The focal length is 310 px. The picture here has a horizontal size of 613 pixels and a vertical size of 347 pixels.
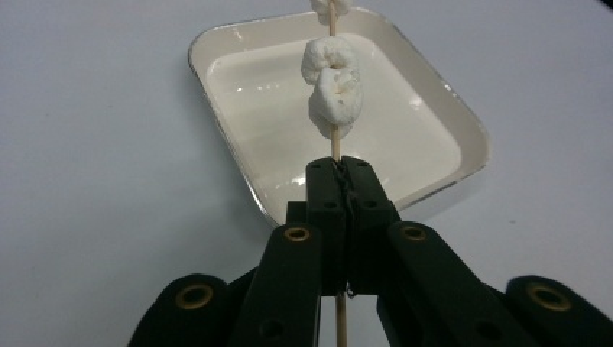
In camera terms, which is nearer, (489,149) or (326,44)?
(326,44)

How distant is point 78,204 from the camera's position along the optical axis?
5.68 inches

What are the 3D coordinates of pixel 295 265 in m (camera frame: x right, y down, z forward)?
(-0.002, 0.018, 0.062)

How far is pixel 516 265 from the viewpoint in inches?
6.85

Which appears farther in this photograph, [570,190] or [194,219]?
[570,190]

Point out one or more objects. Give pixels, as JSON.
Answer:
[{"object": "skewer", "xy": [334, 148]}, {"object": "tray", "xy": [232, 145]}]

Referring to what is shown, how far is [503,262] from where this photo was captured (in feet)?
0.57

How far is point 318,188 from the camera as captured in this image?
8.9 cm

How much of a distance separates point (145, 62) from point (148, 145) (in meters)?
0.06

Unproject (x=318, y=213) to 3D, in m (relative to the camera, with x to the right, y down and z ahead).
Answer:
(0.003, 0.010, 0.078)

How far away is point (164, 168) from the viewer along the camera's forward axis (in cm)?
16.2

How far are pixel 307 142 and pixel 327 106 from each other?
0.09 metres

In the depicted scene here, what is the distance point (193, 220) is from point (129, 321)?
0.05 meters

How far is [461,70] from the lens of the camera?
25.2 cm

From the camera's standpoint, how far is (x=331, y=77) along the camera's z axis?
0.318 ft

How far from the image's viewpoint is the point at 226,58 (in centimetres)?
20.4

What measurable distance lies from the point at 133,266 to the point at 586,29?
45.8 cm

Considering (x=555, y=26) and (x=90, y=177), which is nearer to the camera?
(x=90, y=177)
